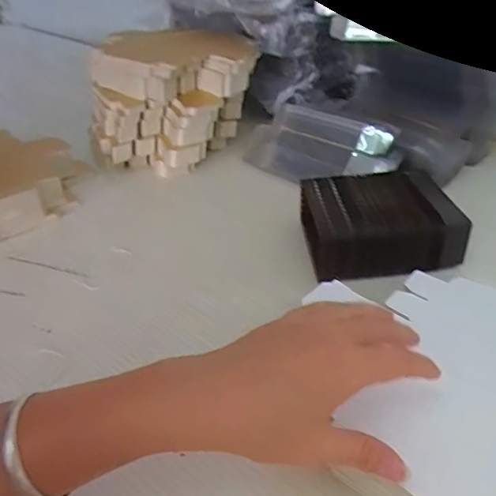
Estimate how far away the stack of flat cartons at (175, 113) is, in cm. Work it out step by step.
Opposite edges: (91, 63), (256, 63)
True size ≈ 23.1 cm
Size in pixels = 256 − 91 = 165 px
Focal length ≈ 490 px
Distance from the camera = focal length × true size ÷ size in pixels = 490 × 23.1 ÷ 165 = 68.6 cm
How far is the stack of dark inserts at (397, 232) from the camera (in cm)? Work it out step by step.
Opposite edges: (304, 237), (471, 222)
True size ≈ 16.2 cm
Size in pixels = √((471 − 304)² + (237 − 222)²) = 168 px
Distance from the camera = focal length × true size ÷ size in pixels = 490 × 16.2 ÷ 168 = 47.2 cm
